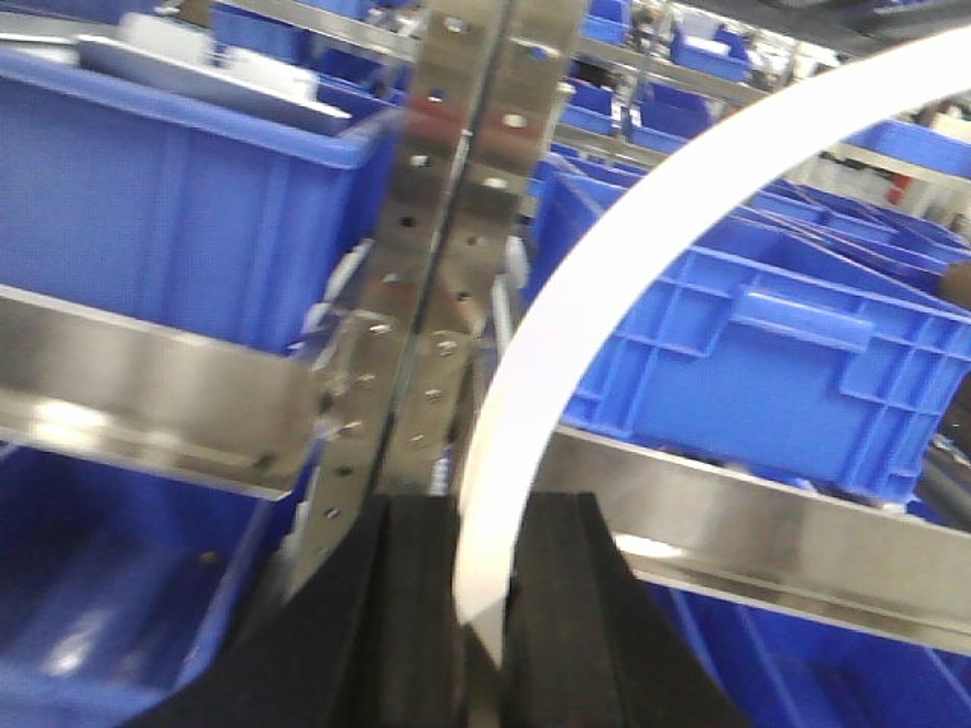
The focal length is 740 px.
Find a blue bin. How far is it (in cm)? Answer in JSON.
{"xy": [163, 208], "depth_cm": 48.5}
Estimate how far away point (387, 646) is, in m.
0.084
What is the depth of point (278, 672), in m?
0.071
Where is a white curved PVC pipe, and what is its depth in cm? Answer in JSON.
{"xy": [739, 155], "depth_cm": 9.3}
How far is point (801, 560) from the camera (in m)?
0.586
